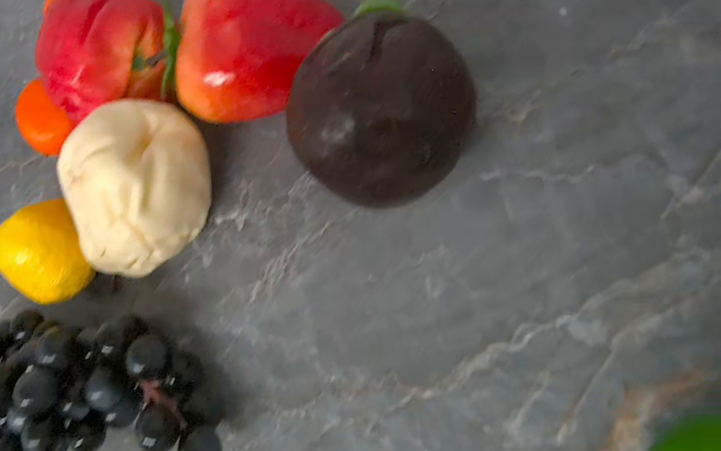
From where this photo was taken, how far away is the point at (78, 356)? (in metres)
The depth is 0.237 metres.
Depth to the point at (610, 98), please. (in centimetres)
The point at (610, 98) sits about 19.3 centimetres away.
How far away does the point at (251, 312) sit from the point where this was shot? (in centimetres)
It's roughly 24.3 centimetres from the lens.
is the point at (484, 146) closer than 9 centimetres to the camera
no
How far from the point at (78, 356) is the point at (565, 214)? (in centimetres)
Roughly 20.9 centimetres.
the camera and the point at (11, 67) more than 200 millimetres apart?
yes
